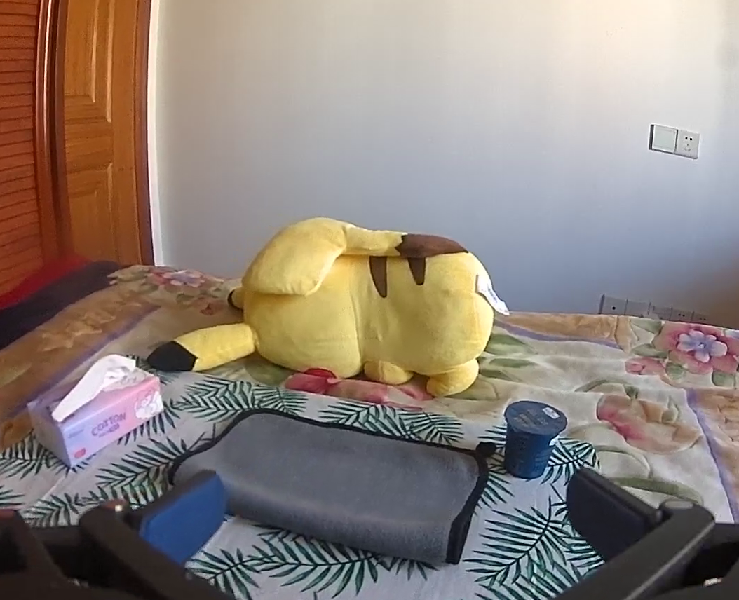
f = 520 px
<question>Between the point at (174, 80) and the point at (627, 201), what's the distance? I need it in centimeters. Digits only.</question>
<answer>172.5</answer>
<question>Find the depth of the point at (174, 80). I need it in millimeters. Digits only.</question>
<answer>1838</answer>
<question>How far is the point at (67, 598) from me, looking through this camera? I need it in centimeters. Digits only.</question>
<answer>5.3</answer>
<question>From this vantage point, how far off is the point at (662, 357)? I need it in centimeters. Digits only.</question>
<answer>82.7</answer>
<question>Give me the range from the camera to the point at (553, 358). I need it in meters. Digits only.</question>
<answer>0.840</answer>
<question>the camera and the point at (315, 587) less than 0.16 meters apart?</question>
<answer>nope</answer>
